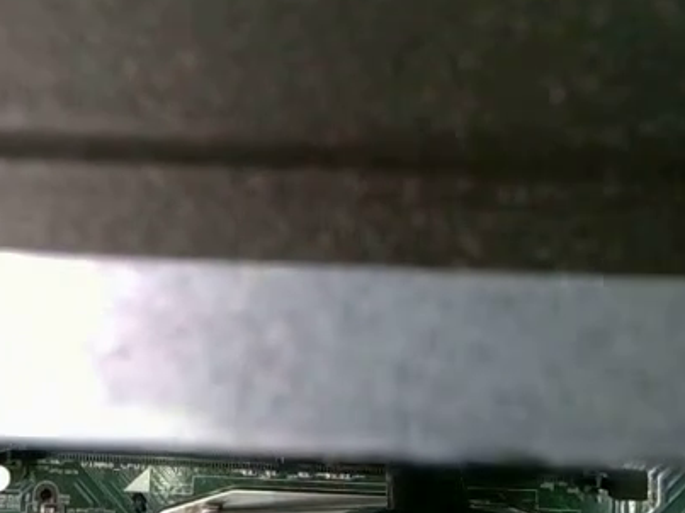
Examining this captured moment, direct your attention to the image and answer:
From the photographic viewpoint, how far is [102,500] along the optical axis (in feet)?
0.57

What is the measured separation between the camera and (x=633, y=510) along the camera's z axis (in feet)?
0.55

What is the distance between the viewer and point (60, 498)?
6.87 inches

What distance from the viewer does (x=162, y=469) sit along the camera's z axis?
0.569 feet

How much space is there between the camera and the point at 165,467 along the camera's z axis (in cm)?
17.3

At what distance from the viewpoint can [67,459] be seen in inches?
6.84

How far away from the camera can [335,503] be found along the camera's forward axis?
0.557ft
